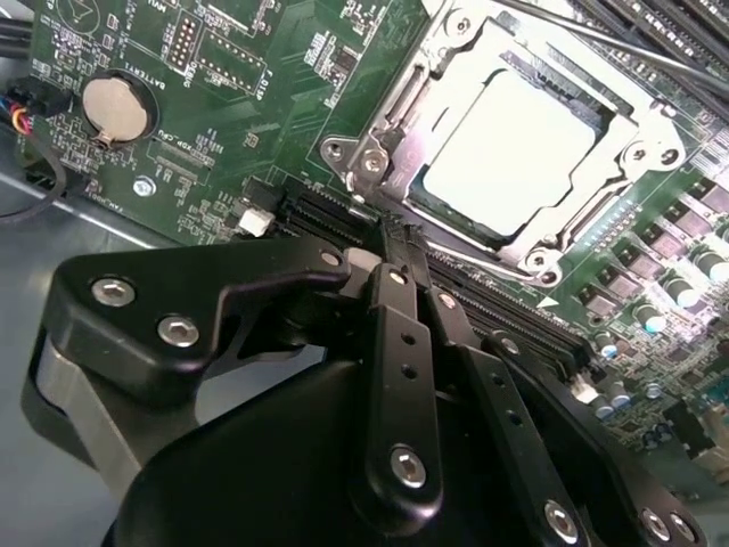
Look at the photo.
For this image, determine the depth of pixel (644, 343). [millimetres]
188 mm.
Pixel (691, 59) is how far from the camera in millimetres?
129 mm.
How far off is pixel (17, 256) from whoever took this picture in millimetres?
141 mm.
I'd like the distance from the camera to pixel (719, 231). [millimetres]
159 mm.
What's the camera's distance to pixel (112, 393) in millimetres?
66 mm.
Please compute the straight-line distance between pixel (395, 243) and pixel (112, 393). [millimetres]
96 mm.
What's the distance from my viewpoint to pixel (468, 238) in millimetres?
159 mm.
